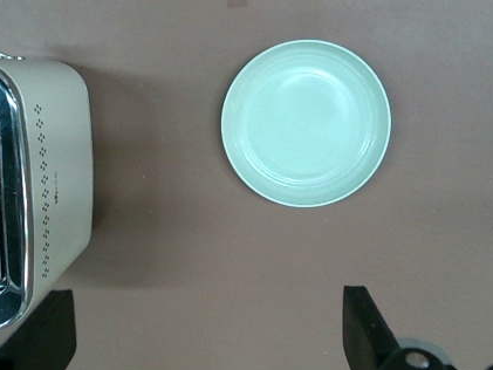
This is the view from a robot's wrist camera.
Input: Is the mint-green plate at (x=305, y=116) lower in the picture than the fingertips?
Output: no
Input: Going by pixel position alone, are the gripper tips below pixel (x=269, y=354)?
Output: no
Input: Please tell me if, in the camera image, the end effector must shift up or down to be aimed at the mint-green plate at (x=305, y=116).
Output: up
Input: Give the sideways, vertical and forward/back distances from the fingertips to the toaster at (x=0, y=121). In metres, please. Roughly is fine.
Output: left: 0.19; up: 0.05; forward: 0.22
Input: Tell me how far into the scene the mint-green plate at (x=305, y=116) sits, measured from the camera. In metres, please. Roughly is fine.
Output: 0.55
